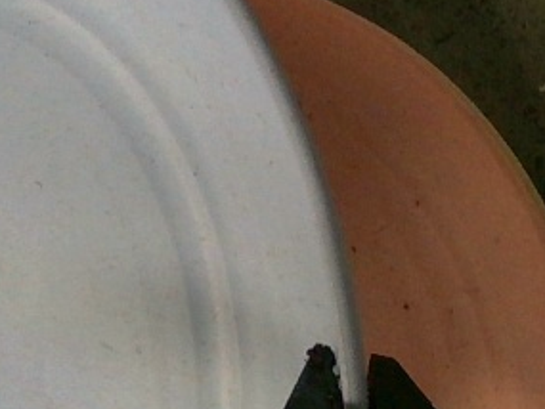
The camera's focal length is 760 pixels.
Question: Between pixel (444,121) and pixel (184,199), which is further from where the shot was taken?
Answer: pixel (444,121)

